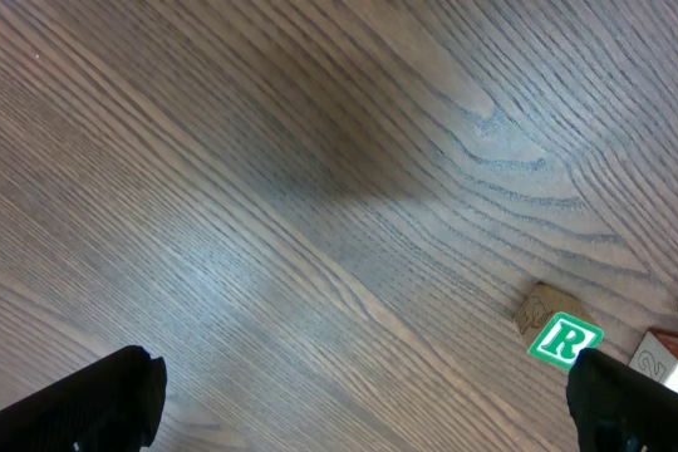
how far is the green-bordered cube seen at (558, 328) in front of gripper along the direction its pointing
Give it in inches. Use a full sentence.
The forward distance from the fingertips along the gripper's pointing direction to the green-bordered cube seen at (558, 328) is 3.9 inches.
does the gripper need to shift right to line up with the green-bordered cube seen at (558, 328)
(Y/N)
Y
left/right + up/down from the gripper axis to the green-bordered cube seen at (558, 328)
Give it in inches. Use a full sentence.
In the gripper's own frame, pointing the fingers straight at the green-bordered cube seen at (558, 328) calls for a shift of 4.3 inches right and 2.8 inches down.
